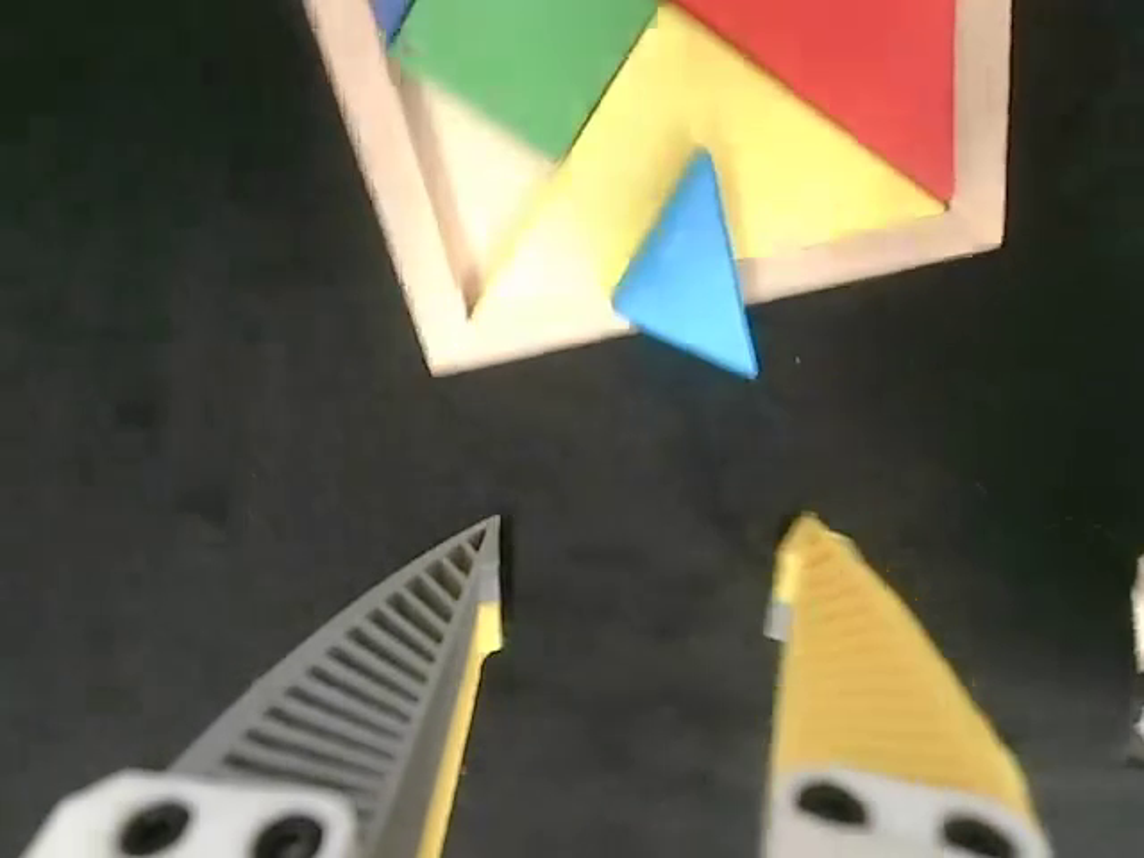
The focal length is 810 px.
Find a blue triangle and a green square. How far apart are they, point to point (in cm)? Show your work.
Blue triangle: pixel (687, 276), depth ≈ 15.4 cm
Green square: pixel (529, 63), depth ≈ 14.5 cm
Difference in the image plane ≈ 4.7 cm
Depth difference = 15.4 − 14.5 = 0.9 cm
Distance = √(difference in the image plane² + depth difference²) = √(4.7² + 0.9²) = 4.8 cm
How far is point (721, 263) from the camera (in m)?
0.15
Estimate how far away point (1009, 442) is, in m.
0.19
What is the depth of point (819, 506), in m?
0.20
